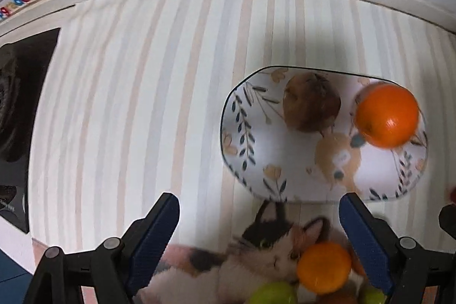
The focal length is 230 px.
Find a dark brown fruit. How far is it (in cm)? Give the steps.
Location: (311, 103)
Endpoints: (311, 72), (311, 132)
Size in the image = 132 - 72 = 60 px
Physical size ≈ 6.4 cm
Distance from the camera = focal length · physical size / size in the image = 230 · 6.4 / 60 = 24.5 cm
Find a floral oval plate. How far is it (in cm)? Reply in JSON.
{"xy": [253, 169], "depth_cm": 26.4}
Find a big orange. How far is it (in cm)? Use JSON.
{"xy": [387, 116], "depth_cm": 21.9}
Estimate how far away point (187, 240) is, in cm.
25.9
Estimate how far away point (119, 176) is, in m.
0.269
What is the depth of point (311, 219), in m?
0.269
